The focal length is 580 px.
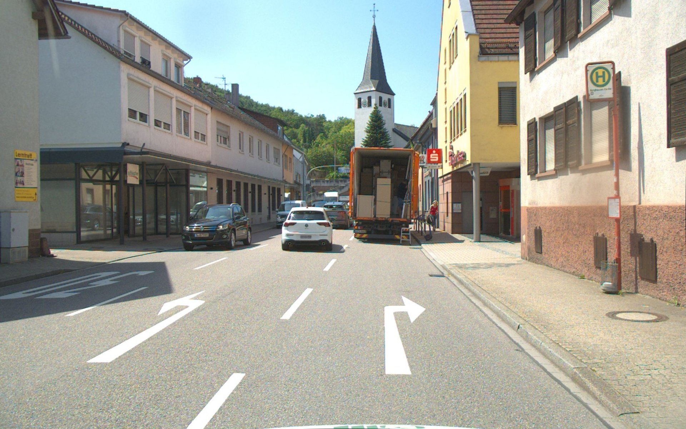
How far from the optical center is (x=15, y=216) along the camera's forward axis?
52.1 feet

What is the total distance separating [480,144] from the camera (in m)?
23.5

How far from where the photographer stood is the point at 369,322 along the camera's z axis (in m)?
7.87

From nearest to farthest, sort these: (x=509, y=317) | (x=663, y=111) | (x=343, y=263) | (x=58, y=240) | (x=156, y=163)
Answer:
(x=509, y=317) < (x=663, y=111) < (x=343, y=263) < (x=58, y=240) < (x=156, y=163)

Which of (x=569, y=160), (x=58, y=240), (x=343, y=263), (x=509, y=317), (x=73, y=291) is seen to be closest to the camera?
(x=509, y=317)

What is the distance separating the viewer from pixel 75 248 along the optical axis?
22.2 m

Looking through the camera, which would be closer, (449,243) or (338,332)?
(338,332)

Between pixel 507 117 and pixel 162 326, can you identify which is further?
pixel 507 117

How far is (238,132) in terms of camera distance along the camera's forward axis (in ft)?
126

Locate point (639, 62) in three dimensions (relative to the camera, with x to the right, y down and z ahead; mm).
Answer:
(4817, -2342, 9563)

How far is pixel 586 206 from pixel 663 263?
302 cm

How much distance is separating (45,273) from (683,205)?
536 inches

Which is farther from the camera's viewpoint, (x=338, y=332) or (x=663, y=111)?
(x=663, y=111)

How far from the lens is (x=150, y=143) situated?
24.8 metres

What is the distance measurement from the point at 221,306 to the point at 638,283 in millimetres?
6840

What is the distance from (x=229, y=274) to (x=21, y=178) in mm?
7889

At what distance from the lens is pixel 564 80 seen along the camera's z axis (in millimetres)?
13018

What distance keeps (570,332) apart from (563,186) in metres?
7.09

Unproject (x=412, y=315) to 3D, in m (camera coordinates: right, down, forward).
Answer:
(0.92, 1.45, 8.40)

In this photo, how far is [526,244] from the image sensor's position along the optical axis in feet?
52.8

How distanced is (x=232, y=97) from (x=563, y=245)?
44.4 metres

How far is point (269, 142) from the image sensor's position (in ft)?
155

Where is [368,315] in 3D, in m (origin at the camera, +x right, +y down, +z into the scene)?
(0.30, 1.45, 8.45)
